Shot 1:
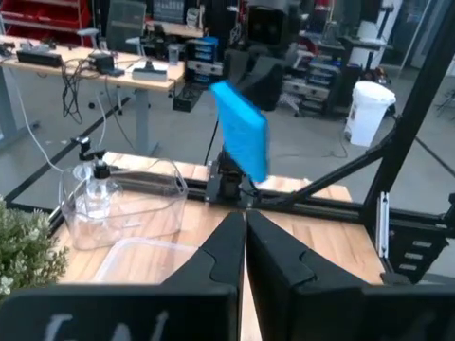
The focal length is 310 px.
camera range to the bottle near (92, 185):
0.59 meters
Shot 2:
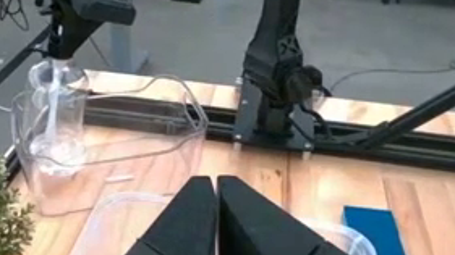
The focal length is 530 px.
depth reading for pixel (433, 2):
3.94 meters
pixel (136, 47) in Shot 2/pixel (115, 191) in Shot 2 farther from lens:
pixel (136, 47) in Shot 2
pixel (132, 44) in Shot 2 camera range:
3.05 meters
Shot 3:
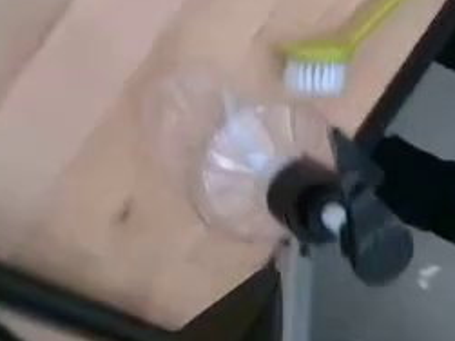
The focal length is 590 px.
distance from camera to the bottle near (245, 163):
0.25 meters
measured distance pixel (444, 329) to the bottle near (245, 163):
1.65 meters
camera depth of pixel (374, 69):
0.41 meters
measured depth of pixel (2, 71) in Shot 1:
2.36 meters
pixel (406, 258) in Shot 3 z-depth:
0.19 meters
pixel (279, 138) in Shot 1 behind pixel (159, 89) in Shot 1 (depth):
1.42 meters
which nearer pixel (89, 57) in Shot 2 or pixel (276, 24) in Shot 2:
pixel (276, 24) in Shot 2
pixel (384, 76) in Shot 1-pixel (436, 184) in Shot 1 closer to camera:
pixel (436, 184) in Shot 1
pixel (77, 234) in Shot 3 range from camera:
0.37 meters
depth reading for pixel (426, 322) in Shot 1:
0.04 meters
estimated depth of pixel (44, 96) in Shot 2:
0.66 meters
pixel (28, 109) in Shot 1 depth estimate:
3.12 meters
